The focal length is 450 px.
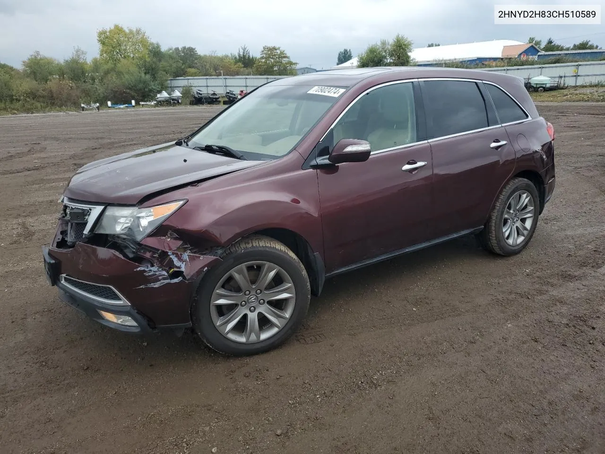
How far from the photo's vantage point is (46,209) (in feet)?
22.8

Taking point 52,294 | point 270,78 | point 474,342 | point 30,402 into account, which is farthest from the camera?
point 270,78

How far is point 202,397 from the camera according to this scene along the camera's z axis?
9.11 feet

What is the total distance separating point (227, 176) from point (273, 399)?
146 cm

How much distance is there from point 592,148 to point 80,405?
39.9 feet

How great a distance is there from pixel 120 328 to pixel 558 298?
3.53 metres

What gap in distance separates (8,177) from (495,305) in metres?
9.67

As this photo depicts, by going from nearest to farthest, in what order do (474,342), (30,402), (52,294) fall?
1. (30,402)
2. (474,342)
3. (52,294)

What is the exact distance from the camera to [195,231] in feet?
9.17

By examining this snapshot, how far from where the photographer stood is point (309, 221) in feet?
10.6

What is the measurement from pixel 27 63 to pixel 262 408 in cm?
6146

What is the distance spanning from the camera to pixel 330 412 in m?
2.63

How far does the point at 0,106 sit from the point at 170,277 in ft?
149

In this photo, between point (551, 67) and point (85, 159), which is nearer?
point (85, 159)

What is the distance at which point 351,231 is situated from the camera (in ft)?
11.5

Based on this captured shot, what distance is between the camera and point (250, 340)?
3141 mm

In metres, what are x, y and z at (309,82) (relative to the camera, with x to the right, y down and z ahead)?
(0.06, -1.31, 4.10)

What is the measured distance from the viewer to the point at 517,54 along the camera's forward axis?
251ft

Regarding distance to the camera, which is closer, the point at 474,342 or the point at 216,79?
the point at 474,342

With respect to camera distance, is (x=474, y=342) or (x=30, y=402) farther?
(x=474, y=342)

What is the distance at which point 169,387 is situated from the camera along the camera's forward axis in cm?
289

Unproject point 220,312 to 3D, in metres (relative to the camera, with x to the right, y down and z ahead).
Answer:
(-0.56, 0.57, 3.04)

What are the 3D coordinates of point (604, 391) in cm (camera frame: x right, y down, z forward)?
(185, 101, 276)
